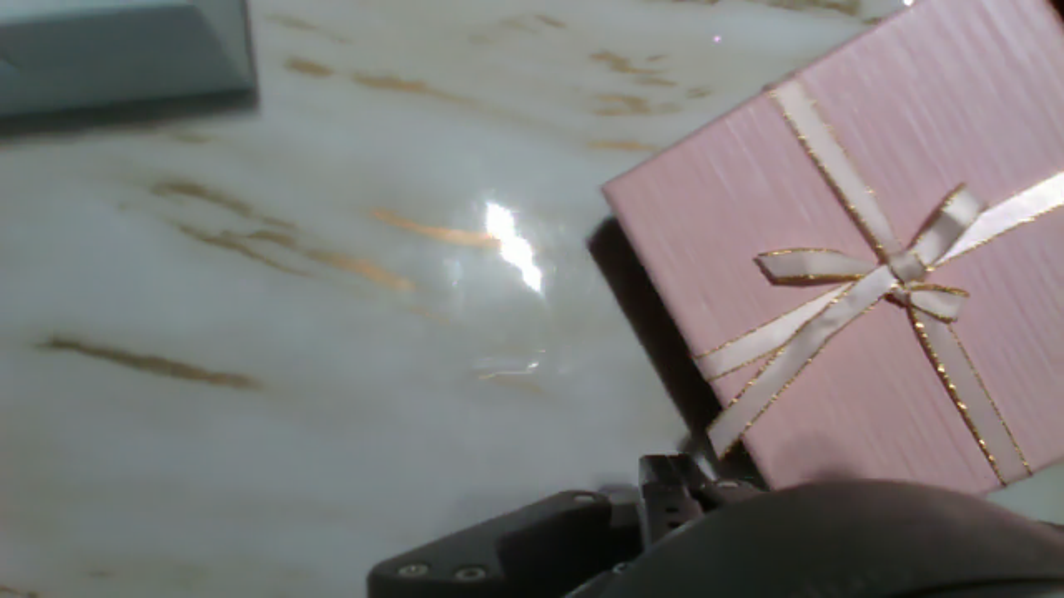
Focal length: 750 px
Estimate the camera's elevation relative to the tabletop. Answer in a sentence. The lens's height over the tabletop is 32.0 cm.
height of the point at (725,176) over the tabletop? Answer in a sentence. Relative to the tabletop, the height of the point at (725,176) is 7.4 cm.
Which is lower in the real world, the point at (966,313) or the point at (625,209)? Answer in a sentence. Of the point at (966,313) and the point at (625,209), the point at (625,209) is lower.
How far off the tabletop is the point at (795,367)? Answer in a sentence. Measured up from the tabletop, the point at (795,367) is at 7.0 cm.
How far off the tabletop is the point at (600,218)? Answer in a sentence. The point at (600,218) is 0.0 cm above the tabletop.
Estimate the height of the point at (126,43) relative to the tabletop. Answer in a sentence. The point at (126,43) is 5.5 cm above the tabletop.
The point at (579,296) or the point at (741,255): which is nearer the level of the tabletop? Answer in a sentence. Of the point at (579,296) and the point at (741,255), the point at (579,296) is lower.
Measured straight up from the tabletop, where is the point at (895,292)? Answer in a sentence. Relative to the tabletop, the height of the point at (895,292) is 8.2 cm.
